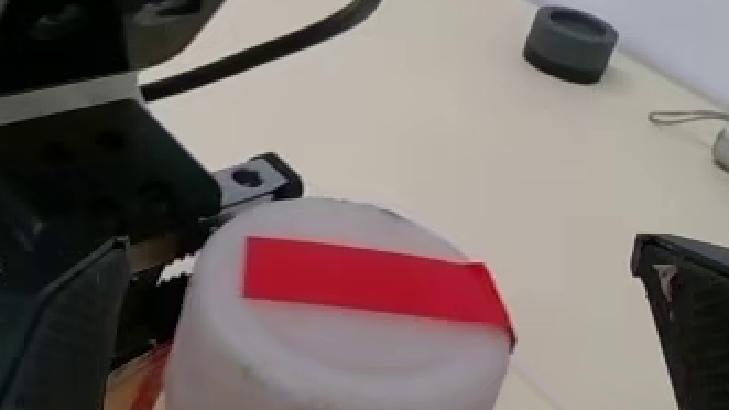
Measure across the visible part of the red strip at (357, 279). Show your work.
True span ~ 3.4 cm
Edge pixels: (244, 261), (503, 304)
Span in the image = sqrt((503 - 244)**2 + (304 - 261)**2) = 263 px
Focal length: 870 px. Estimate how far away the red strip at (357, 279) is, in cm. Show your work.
Distance = focal length * true span / span in the image = 870 * 3.4 / 263 = 11.2 cm
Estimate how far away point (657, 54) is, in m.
0.719
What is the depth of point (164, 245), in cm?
15.4
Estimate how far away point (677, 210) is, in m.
0.534
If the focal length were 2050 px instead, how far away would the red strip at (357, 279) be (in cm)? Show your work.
Distance = focal length * true span / span in the image = 2050 * 3.4 / 263 = 26.5 cm
